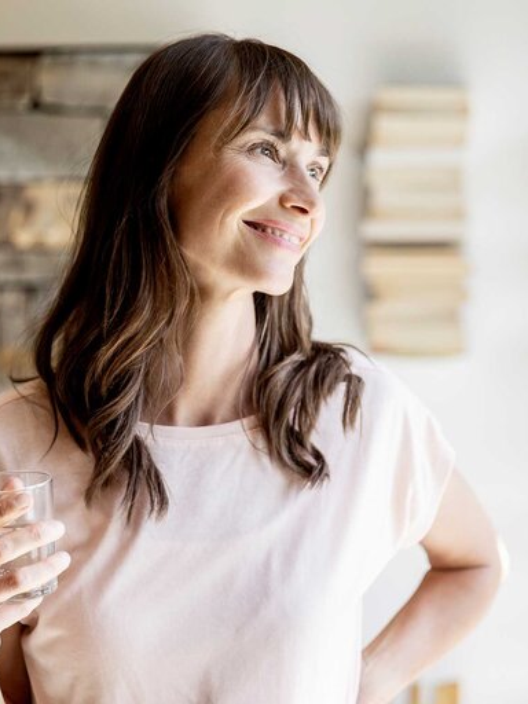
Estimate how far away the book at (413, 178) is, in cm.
294.1
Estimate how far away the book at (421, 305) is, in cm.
296.5
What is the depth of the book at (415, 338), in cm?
296.7
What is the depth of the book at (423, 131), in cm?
292.2
